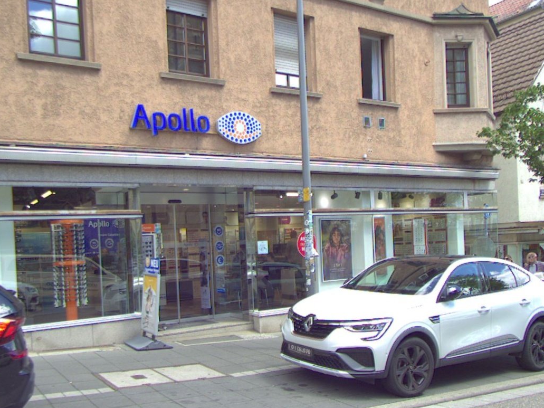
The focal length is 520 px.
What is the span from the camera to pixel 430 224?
52.8 feet

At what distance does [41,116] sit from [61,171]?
894mm

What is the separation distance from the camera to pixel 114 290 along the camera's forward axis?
12.3 meters

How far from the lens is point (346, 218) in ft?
41.4

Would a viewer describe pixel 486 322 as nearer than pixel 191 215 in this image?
Yes

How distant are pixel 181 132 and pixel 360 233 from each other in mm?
5075

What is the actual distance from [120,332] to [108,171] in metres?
2.66

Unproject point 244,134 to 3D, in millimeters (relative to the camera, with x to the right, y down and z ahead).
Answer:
(-555, -1300, 10310)

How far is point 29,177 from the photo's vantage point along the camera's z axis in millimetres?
7889

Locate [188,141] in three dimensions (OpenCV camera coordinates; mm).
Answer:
(-1565, -1109, 9664)

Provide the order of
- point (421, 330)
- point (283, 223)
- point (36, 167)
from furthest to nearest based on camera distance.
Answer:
point (283, 223)
point (36, 167)
point (421, 330)

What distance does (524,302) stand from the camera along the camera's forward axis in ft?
24.6

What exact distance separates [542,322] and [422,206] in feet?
19.7

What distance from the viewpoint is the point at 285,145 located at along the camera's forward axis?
11.0 meters

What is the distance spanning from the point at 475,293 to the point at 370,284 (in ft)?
4.23

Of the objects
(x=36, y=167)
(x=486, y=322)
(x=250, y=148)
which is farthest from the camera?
(x=250, y=148)

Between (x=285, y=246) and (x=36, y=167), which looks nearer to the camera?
(x=36, y=167)

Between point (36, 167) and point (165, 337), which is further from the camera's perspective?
point (165, 337)

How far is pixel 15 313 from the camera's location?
3.94 meters

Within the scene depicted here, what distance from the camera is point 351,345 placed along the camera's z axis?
19.1 ft

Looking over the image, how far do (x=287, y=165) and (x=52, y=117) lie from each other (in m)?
4.64

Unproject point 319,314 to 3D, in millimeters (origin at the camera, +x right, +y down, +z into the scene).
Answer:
(548, 1244, 6074)

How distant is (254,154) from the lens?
1027 cm
